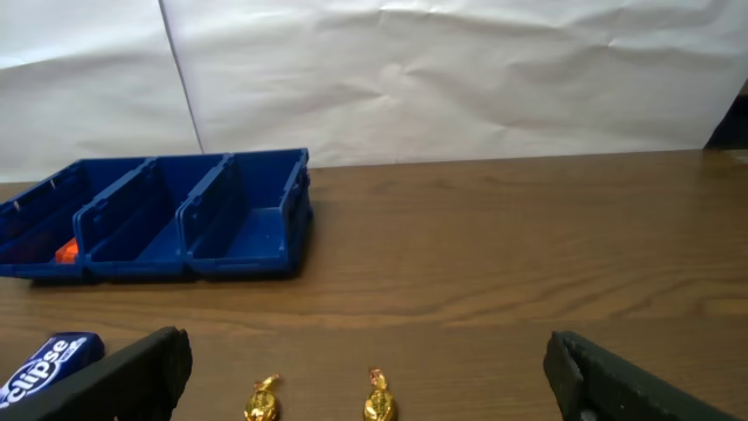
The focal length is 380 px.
Query: What planar move lines the claw up with the blue pack at (71, 350), no forward motion? Answer in millimetres. Tell me briefly.
Result: 229 millimeters left and 152 millimeters down, then it's aligned.
Query: Tell me which way, left or right, the TCP should go for the rigid blue plastic tray at (203, 214). Tell me briefly.
Result: Left!
Query: What depth would a depth sensor at the camera report for the rigid blue plastic tray at (203, 214)? Answer in millimetres. Tell me briefly.
Result: Roughly 386 millimeters from the viewpoint.
